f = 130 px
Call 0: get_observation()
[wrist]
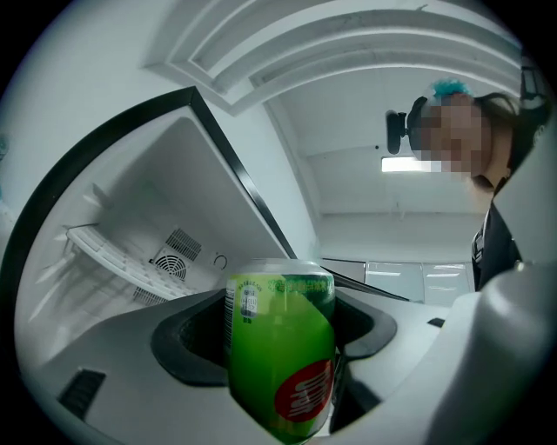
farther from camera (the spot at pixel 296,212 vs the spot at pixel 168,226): the spot at pixel 296,212
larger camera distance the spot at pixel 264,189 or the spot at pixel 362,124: the spot at pixel 362,124
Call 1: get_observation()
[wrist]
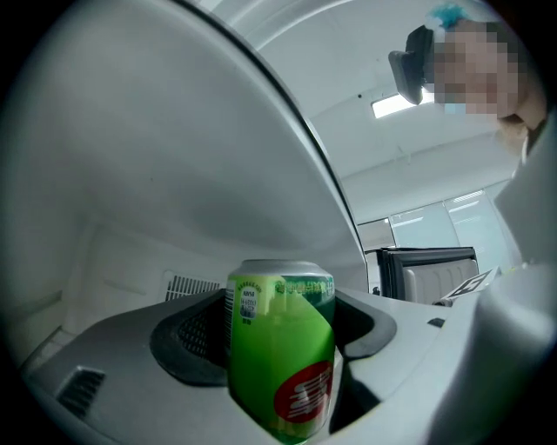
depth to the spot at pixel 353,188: 2.4 m
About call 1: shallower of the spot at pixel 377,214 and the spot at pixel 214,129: the spot at pixel 214,129
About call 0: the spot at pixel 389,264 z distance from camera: 2.0 m
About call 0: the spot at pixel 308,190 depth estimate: 2.4 m
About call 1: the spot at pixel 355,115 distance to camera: 1.4 m
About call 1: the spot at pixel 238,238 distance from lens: 0.1 m
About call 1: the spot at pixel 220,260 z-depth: 0.2 m
